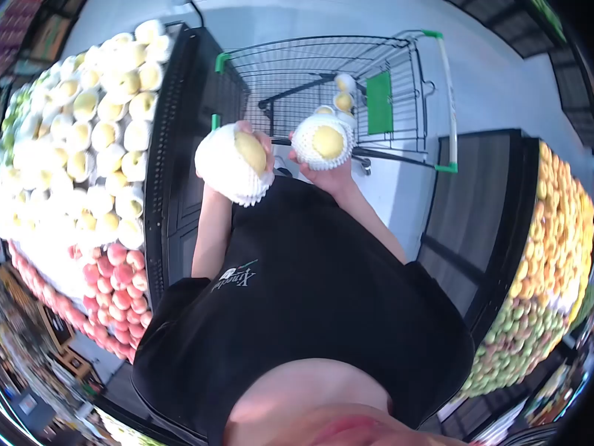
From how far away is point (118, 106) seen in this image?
0.477 meters

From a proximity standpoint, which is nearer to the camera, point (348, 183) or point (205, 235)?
point (205, 235)

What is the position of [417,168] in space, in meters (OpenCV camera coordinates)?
(0.938, -0.409, 1.549)

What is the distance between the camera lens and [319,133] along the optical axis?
0.357 m

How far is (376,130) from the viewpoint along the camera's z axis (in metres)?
0.878

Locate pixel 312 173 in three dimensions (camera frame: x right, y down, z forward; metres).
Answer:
(0.032, -0.099, 0.450)

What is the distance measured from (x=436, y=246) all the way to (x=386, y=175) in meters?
0.646

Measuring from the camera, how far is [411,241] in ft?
5.596

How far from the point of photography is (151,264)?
26.15 inches

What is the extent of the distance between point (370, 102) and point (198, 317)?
3.360 ft

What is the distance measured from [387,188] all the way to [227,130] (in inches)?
60.48

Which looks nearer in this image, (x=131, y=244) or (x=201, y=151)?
(x=201, y=151)

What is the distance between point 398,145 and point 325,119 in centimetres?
55.2

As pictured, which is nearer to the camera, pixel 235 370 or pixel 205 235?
pixel 235 370

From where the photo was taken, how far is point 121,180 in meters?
0.549

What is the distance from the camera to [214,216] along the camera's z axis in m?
0.399

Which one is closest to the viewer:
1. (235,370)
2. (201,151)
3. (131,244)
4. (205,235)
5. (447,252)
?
(235,370)

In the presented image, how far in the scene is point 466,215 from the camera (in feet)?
3.862

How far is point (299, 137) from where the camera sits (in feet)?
1.198

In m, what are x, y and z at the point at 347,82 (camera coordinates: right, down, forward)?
(0.267, -0.694, 0.965)

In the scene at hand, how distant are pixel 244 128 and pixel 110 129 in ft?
1.918

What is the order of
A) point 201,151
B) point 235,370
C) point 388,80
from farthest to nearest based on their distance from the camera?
point 388,80
point 201,151
point 235,370

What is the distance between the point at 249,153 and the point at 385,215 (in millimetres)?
1590
